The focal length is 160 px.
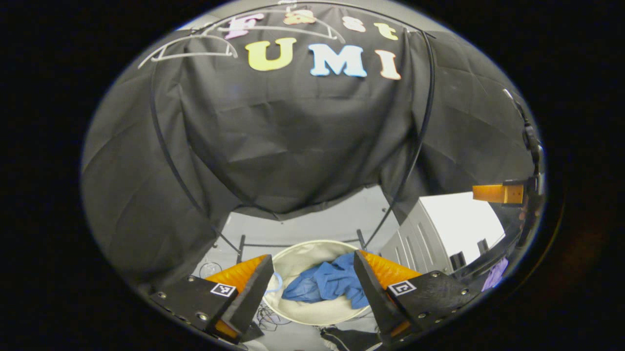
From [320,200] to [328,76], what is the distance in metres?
1.06

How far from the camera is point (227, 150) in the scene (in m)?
0.93

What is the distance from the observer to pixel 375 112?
0.94 m

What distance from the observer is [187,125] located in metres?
0.74

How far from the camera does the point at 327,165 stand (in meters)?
1.10

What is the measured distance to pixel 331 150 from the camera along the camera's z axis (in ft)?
3.42

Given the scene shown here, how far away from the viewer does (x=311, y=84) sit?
0.80 metres

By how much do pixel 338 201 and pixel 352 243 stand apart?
1.505 ft

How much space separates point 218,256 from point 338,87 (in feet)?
4.93

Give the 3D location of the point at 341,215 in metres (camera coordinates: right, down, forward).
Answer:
(0.235, 0.345, 1.212)

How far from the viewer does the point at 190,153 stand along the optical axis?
2.721 ft

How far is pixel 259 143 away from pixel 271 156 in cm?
13.2

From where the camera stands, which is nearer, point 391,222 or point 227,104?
point 227,104

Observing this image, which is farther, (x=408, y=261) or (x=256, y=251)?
(x=256, y=251)

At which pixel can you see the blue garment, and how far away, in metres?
(327, 282), 0.534 metres

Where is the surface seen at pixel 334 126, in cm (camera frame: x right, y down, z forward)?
(14.7, -37.7, 95.2)

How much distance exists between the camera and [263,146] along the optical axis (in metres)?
0.96

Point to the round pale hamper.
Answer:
[298,258]

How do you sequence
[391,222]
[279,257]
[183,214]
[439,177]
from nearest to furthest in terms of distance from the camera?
[279,257], [183,214], [439,177], [391,222]
